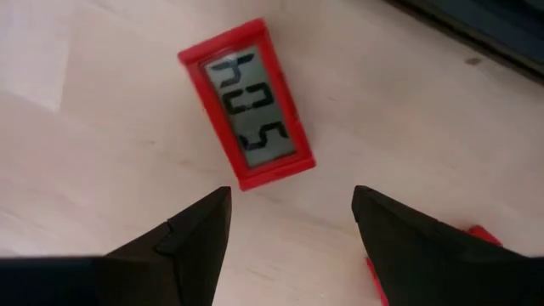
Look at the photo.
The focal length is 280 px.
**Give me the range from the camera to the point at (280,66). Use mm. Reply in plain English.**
About 113 mm from the camera.

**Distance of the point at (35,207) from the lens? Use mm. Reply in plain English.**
Approximately 143 mm.

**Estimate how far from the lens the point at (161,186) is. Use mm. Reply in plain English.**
I'd estimate 135 mm.

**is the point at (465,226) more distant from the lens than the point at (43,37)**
yes

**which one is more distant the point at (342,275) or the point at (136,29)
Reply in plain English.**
The point at (342,275), I'd say.

